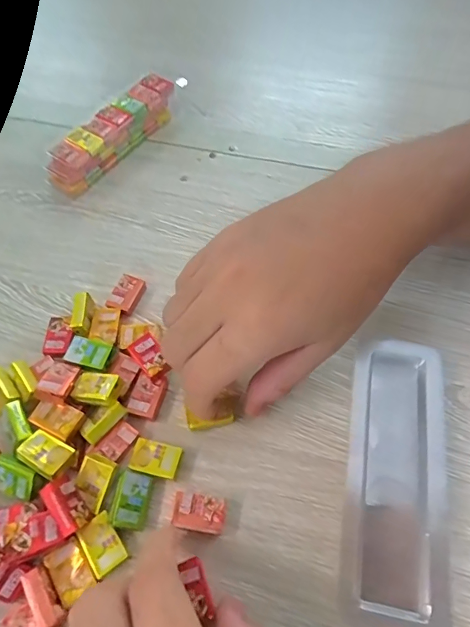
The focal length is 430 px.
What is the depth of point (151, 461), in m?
0.228
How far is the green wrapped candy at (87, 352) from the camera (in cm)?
25.7
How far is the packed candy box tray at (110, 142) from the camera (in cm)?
36.4
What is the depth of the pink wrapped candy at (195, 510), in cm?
21.8
